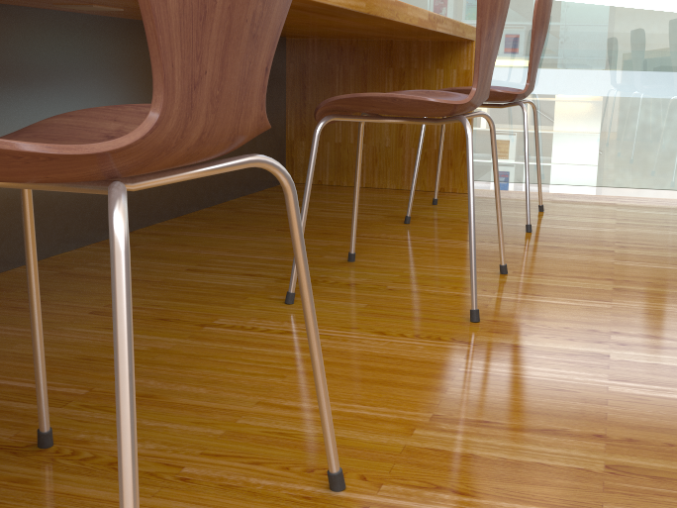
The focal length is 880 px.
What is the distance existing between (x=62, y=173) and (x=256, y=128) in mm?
225

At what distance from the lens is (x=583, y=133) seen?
3.24m

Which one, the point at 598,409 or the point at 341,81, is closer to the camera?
the point at 598,409

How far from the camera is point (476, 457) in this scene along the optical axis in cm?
103

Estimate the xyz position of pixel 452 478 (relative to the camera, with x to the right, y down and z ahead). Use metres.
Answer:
(0.13, 0.25, 0.97)

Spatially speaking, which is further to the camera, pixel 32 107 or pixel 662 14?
pixel 662 14

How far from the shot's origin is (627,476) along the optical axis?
3.21 feet

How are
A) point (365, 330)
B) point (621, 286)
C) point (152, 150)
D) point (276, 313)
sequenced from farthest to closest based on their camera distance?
point (621, 286) → point (276, 313) → point (365, 330) → point (152, 150)

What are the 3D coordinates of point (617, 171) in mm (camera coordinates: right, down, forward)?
(1047, -309, 3243)

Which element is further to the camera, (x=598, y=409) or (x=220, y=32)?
(x=598, y=409)

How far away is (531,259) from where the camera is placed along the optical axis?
212cm

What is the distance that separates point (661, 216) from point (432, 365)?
1.76 metres

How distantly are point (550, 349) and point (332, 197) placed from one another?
175 cm

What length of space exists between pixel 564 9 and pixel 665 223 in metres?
0.96

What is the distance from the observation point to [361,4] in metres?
1.78

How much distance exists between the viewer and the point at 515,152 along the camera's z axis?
10.9 ft

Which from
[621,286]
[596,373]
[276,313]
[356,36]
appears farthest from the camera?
[356,36]

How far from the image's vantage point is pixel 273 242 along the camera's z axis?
2.29 meters

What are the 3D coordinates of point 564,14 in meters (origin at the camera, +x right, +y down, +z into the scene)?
(0.83, -0.88, 3.18)

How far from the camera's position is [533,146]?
3295mm

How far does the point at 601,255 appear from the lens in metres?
2.18

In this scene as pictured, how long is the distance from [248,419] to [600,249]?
1.40 metres

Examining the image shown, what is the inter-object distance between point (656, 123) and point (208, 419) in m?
2.54
